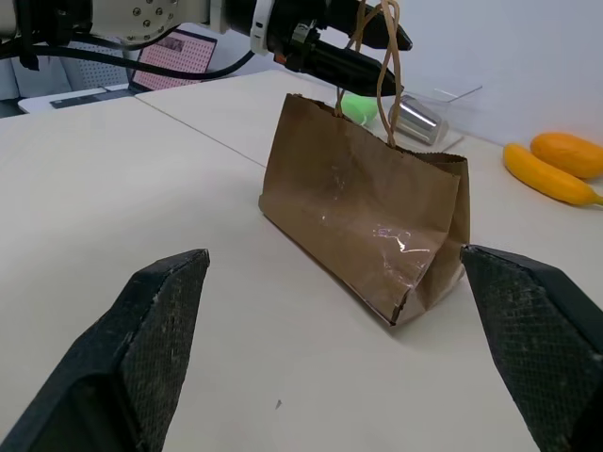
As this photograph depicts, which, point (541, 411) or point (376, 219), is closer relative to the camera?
point (541, 411)

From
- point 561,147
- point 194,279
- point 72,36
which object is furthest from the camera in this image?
point 561,147

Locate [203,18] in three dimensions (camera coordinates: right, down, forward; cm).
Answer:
(-7.2, -15.9, 28.2)

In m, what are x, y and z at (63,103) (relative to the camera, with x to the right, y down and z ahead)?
(-0.681, -0.360, 1.070)

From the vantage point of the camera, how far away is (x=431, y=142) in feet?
2.083

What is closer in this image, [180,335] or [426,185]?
[180,335]

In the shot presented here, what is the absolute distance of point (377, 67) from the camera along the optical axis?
26.7 centimetres

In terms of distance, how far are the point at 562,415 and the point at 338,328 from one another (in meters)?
0.244

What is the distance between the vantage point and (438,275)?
0.298m

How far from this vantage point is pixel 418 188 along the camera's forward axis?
11.09 inches

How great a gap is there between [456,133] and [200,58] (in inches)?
27.84

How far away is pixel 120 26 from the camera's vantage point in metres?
0.259

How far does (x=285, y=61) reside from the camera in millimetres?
283

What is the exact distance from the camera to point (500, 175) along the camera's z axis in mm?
578

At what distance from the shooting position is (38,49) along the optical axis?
24.3cm

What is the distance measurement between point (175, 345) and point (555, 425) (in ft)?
0.239

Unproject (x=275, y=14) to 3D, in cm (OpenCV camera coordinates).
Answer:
(-1.6, -15.0, 26.2)

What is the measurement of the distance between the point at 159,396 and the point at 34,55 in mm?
267

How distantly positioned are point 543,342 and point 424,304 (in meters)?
0.252

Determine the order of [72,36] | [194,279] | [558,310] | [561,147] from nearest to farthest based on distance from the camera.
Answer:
[558,310], [194,279], [72,36], [561,147]

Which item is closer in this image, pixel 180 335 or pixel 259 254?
pixel 180 335

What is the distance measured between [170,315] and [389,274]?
0.242m

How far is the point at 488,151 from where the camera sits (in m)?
0.651
